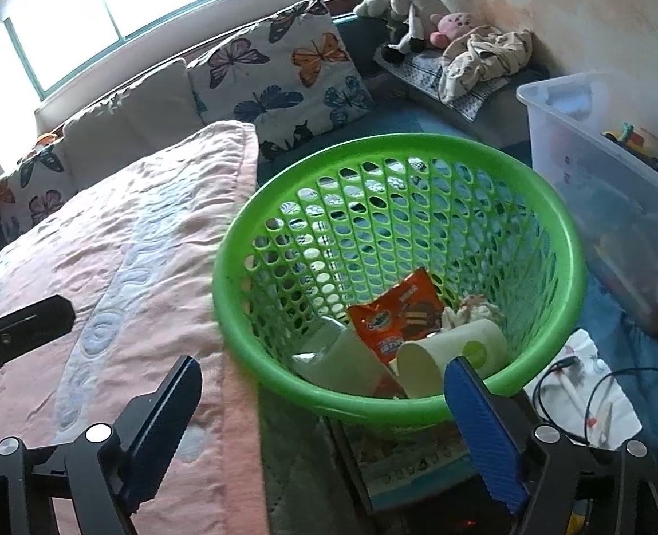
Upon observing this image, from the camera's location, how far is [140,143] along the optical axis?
3.479 ft

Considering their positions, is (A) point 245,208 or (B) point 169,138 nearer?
(A) point 245,208

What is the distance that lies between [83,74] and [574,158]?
2274 millimetres

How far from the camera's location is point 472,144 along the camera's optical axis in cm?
28.8

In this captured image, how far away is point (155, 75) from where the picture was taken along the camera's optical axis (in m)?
0.990

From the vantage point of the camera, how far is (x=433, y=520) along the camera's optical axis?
0.328 metres

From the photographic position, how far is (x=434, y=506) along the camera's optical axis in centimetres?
33.8

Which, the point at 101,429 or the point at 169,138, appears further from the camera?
the point at 169,138

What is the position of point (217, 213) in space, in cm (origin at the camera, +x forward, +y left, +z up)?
(33.2, 10.9, 5.3)

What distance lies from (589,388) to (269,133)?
3.652ft

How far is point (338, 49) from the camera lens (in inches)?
42.41

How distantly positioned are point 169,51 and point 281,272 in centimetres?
189.6

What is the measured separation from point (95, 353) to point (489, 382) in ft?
0.970

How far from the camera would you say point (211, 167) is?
420 millimetres

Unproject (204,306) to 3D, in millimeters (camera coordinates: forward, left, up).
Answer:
(244, 90, -28)

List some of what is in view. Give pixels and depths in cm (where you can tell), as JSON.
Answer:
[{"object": "crumpled tissue", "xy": [468, 308], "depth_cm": 33.3}, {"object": "orange snack wrapper", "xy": [399, 314], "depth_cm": 40.2}, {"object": "clear plastic bin", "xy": [635, 195]}, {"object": "green perforated basket", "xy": [394, 142], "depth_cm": 32.4}, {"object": "white paper cup", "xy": [457, 349]}]

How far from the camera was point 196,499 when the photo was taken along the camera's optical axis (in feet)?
0.487

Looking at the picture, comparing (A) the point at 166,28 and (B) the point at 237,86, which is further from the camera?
(A) the point at 166,28
